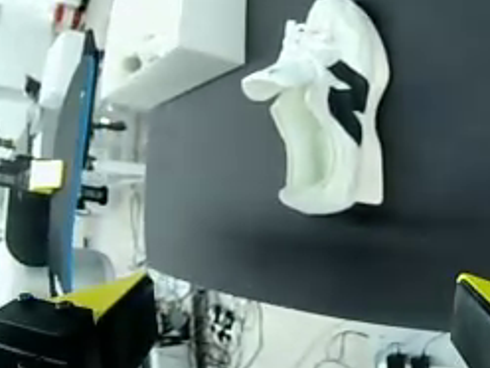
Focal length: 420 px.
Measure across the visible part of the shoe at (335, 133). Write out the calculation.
Actual span: about 23.9 cm
Opposite edges: (298, 22), (359, 204)
Span in pixels = sqrt((359 - 298)^2 + (204 - 22)^2) = 192 px
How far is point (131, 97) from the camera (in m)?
0.896
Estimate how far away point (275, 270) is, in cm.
61.7
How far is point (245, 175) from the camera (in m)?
0.696
